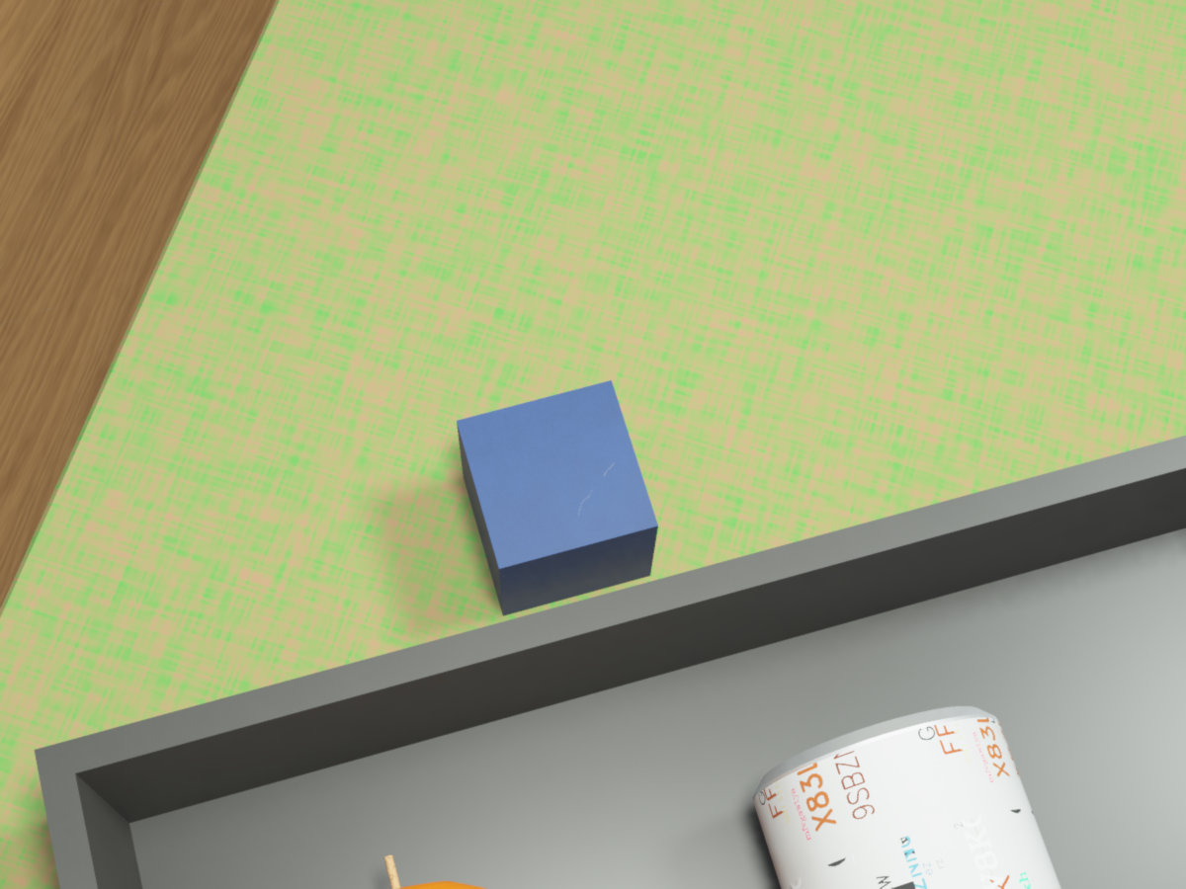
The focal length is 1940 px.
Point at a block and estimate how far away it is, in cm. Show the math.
Pixel: (557, 497)
Edges: (475, 519), (640, 474)
Span in pixels = sqrt((640 - 475)^2 + (519 - 474)^2) = 171 px
True span: about 5.1 cm
Depth = focal length * true span / span in pixels = 1940 * 5.1 / 171 = 57.9 cm
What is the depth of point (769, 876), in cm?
58.5
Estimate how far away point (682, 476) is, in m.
0.635
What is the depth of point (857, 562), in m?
0.551
